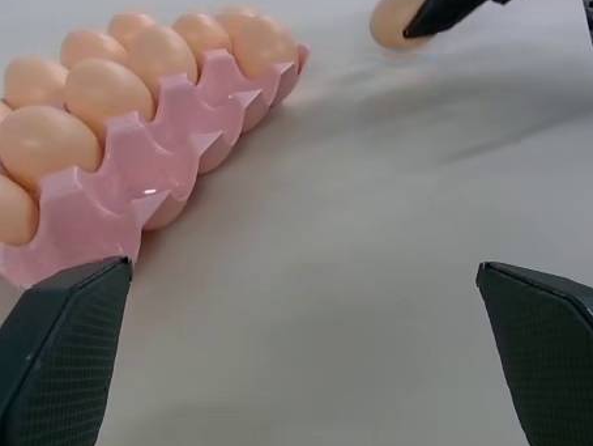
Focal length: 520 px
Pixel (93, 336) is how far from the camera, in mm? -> ~78 millimeters
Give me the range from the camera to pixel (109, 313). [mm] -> ~88 millimeters
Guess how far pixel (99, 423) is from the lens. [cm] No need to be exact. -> ~8 centimeters
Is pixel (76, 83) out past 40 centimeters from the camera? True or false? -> false
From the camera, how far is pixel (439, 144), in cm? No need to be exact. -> ~28 centimeters
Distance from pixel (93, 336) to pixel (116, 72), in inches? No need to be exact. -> ~7 inches
